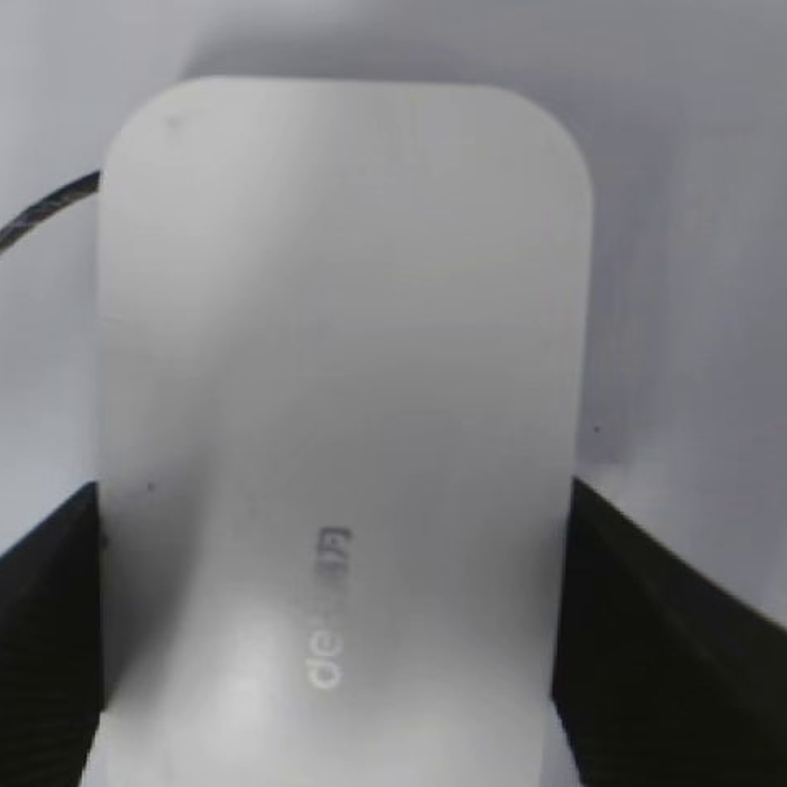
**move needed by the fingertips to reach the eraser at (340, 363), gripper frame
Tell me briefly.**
Go 0.1 inches right, 1.2 inches up and 0.3 inches back.

